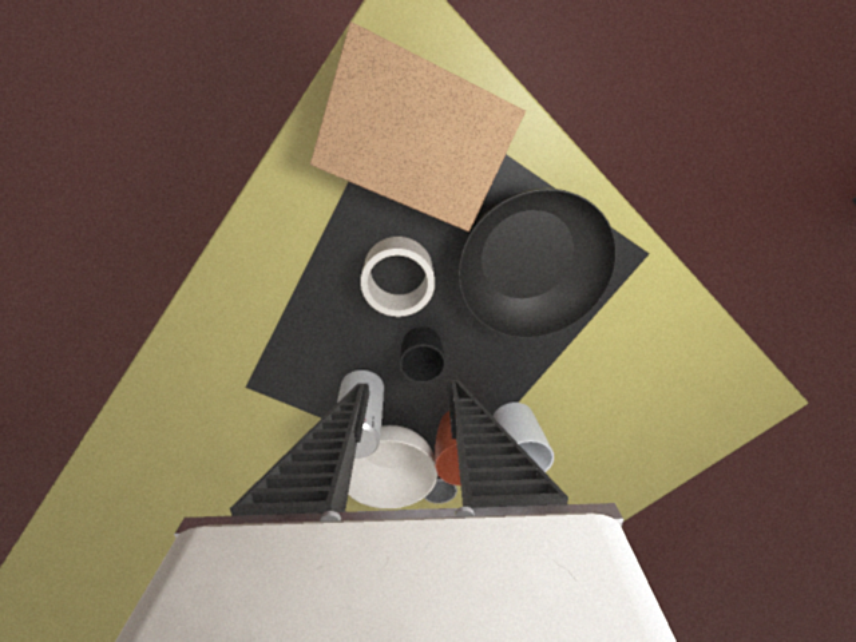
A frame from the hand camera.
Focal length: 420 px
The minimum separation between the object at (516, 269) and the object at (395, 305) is 3.1 cm.
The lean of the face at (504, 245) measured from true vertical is 90 deg.
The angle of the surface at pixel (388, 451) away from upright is 90 deg.
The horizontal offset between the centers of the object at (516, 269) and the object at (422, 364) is 19.7 cm.
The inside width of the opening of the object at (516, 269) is 19.2 cm.
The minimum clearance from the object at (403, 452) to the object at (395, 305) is 20.4 cm.
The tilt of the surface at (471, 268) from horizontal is 43 deg.
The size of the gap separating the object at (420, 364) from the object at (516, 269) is 6.8 cm.
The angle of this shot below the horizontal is 61 deg.
